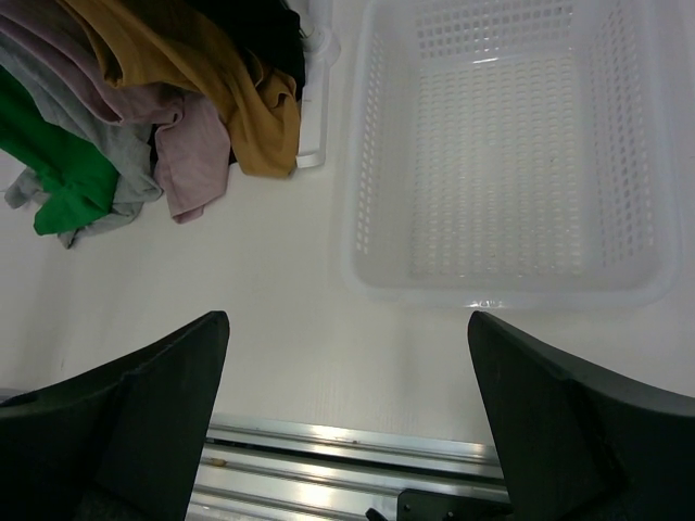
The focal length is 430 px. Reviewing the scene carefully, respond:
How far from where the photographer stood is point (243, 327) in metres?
0.52

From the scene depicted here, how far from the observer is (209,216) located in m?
0.58

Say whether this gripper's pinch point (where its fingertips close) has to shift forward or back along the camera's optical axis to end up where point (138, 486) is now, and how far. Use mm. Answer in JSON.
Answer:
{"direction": "back", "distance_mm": 62}

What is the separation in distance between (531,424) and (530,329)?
0.35 metres

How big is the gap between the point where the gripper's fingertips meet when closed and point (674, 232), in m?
0.29

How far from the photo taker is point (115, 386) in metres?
0.08

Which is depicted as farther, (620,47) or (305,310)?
(305,310)

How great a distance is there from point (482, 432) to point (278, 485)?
8.88 inches

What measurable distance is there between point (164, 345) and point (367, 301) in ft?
1.24

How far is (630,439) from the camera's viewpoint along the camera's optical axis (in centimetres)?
6.4

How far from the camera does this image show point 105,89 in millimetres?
481

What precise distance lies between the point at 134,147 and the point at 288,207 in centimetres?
24.1

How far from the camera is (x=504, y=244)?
1.460 ft

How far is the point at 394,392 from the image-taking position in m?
0.45

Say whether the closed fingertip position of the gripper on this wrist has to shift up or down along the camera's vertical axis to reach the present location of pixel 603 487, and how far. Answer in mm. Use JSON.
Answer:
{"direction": "down", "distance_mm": 18}

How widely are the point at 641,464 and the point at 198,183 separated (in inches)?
23.39

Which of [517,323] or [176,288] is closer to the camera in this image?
[517,323]

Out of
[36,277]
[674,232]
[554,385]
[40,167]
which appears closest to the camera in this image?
[554,385]

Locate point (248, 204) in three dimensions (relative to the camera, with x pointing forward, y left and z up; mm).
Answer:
(564, 138, 81)

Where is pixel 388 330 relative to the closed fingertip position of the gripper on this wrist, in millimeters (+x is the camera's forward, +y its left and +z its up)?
(315, -41, -52)

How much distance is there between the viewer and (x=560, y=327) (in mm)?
412

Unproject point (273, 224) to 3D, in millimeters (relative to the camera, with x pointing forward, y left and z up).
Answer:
(544, 101, 53)

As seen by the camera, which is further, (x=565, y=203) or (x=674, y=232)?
(x=565, y=203)

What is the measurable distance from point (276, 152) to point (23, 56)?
292 millimetres

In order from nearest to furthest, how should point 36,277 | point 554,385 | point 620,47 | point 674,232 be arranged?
point 554,385 < point 674,232 < point 620,47 < point 36,277

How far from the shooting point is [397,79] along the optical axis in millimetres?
490

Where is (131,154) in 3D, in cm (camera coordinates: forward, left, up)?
(58.4, 30.5, 15.3)
